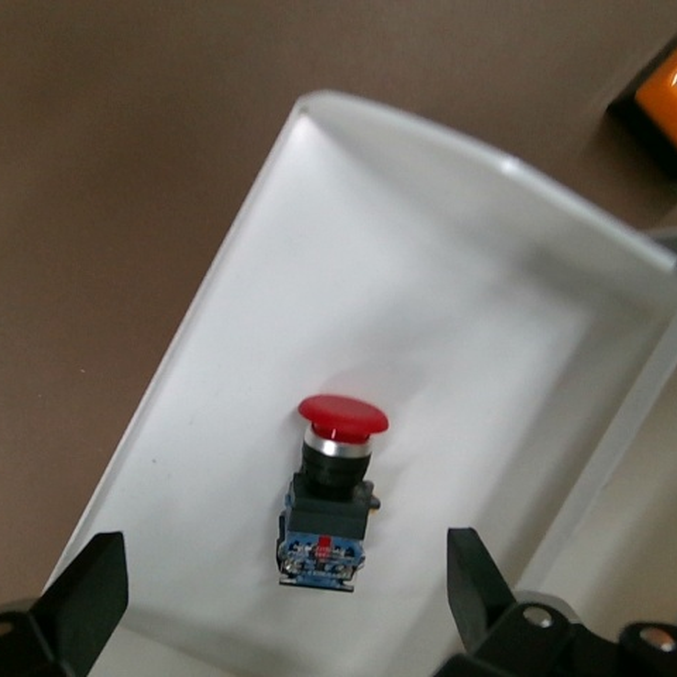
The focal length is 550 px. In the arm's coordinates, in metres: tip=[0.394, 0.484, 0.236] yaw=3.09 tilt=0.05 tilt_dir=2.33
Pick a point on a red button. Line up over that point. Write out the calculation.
Red button: at (332, 484)
Where the gripper would land: (291, 442)
Offset right in the image ~ 0.018 m
Offset up in the image ~ -0.012 m
Image right, in the arm's axes = (cos(yaw), sin(yaw)) = (cos(3.09), sin(3.09)) = (-0.999, 0.052)
Image up, in the arm's axes = (-sin(yaw), cos(yaw)) = (-0.052, -0.999)
Move = offset right * image right + offset up * image up = 0.018 * (-0.999, 0.052) + (-0.012) * (-0.052, -0.999) = (-0.017, 0.013) m
Target = tip + move = (0.394, 0.484) + (-0.017, 0.013) = (0.377, 0.497) m
Length of the move = sqrt((-0.017)**2 + 0.013**2) = 0.021 m
Lined up before the move (within 0.02 m)? 0.021 >= 0.02, so no
